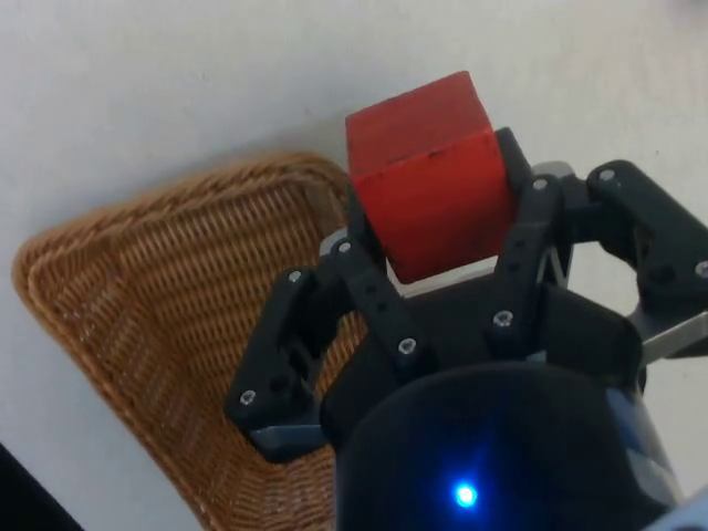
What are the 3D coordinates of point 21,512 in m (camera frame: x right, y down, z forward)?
(-0.287, 0.202, 0.581)

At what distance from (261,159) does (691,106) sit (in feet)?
0.80

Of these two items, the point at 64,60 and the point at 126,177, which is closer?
the point at 64,60

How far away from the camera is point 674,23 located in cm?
35.5

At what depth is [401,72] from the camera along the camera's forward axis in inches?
14.43

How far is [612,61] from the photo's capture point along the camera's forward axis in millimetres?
366

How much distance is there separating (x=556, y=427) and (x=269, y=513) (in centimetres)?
44.7

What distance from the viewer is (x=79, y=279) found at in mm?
394

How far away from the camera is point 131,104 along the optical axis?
14.72 inches

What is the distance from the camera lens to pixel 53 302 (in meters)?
0.38

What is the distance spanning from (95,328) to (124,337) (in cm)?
2.2

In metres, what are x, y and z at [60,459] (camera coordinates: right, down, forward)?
(-0.238, 0.147, 0.547)

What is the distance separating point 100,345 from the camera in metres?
0.40

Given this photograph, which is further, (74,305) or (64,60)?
(74,305)

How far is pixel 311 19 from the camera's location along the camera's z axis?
0.35 metres

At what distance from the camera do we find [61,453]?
0.54 m

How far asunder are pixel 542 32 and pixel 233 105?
17.0 centimetres

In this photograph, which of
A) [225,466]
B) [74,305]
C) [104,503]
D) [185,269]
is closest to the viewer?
[74,305]

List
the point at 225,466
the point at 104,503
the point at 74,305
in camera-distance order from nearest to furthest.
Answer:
the point at 74,305 → the point at 225,466 → the point at 104,503

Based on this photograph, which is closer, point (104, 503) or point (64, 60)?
point (64, 60)

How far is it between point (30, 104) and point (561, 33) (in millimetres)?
289

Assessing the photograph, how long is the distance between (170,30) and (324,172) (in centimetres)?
11.2

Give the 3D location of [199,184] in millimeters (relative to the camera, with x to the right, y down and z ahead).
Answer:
(-77, -46, 333)
